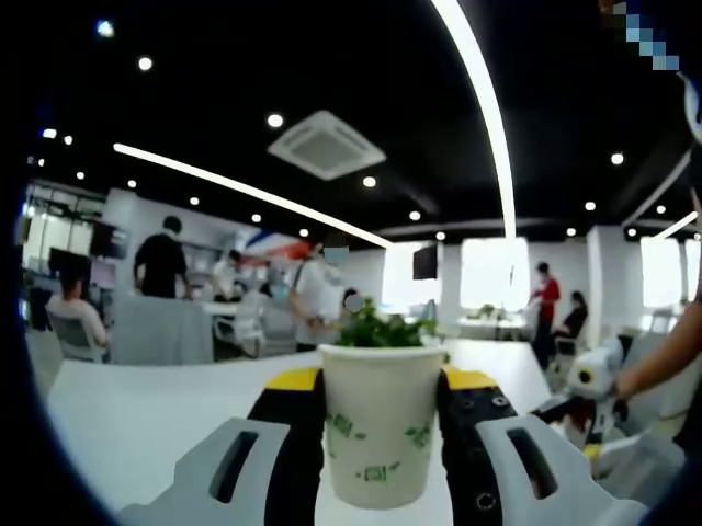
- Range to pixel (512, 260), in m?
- Pixel (512, 260) sits about 4.779 metres away.
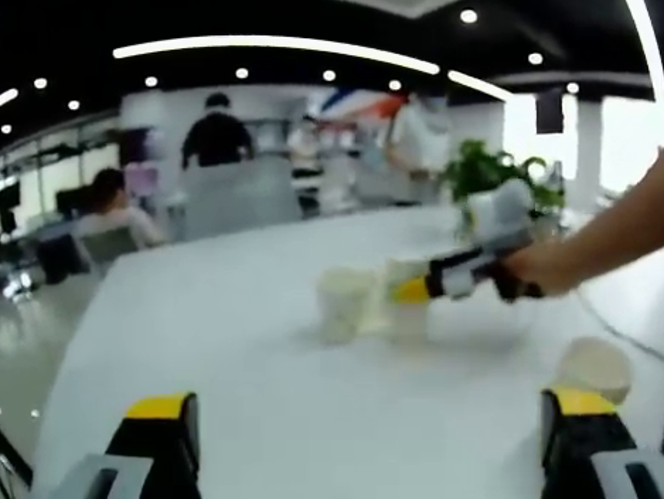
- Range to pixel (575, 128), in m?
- Pixel (575, 128) sits about 3.789 metres away.
